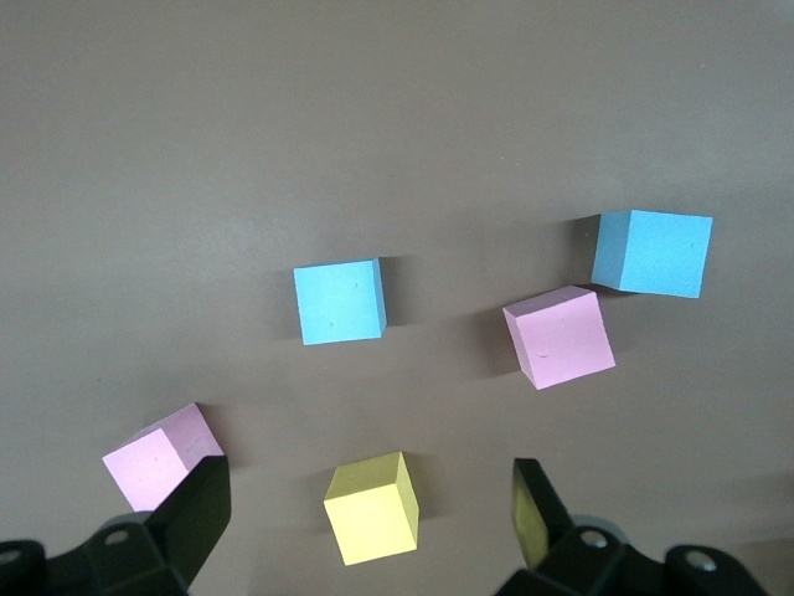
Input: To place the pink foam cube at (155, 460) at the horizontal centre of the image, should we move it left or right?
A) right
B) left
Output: A) right
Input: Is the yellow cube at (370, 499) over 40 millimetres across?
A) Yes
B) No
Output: A) Yes
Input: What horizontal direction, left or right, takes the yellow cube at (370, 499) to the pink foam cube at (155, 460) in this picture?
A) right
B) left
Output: B) left
